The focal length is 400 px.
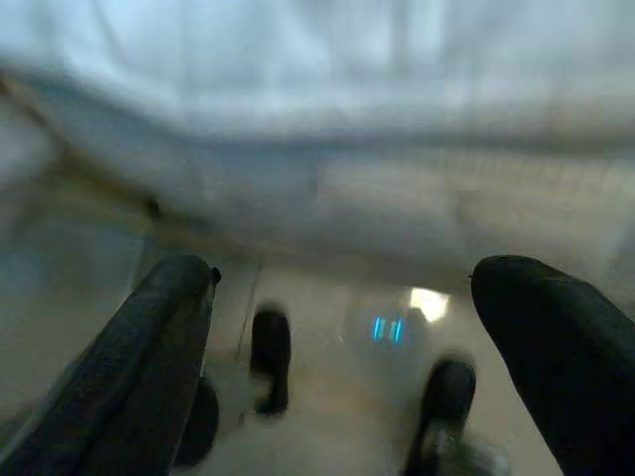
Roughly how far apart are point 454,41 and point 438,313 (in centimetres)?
55.2

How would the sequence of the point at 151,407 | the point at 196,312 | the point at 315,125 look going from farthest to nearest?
the point at 315,125, the point at 196,312, the point at 151,407

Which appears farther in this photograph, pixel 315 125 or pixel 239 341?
pixel 239 341

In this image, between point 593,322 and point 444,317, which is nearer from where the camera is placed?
point 593,322

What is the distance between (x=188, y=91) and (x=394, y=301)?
54.4cm

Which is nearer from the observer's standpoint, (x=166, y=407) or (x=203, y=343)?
(x=166, y=407)

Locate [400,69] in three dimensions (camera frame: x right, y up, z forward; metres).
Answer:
(0.024, 0.046, 0.113)

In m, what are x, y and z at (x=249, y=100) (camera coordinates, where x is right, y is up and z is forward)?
(-0.022, 0.043, 0.130)

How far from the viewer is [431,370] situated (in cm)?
56.1

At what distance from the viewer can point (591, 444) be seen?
0.064 m

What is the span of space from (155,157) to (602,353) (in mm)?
181

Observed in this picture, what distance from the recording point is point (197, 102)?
0.136 meters

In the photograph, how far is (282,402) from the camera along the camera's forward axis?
56.1 cm

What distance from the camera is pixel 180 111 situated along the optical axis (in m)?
0.142

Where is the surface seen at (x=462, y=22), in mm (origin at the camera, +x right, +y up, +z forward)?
(37, 54, 102)

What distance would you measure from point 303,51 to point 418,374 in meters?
0.581

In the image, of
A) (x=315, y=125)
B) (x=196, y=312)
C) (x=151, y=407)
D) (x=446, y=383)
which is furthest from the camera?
(x=446, y=383)

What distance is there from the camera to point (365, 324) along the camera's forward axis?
2.097 ft

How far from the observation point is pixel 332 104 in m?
0.124

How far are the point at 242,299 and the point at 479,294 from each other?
0.588 m

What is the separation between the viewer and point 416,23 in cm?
10.6

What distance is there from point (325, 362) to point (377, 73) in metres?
0.590

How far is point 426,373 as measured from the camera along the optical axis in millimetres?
605
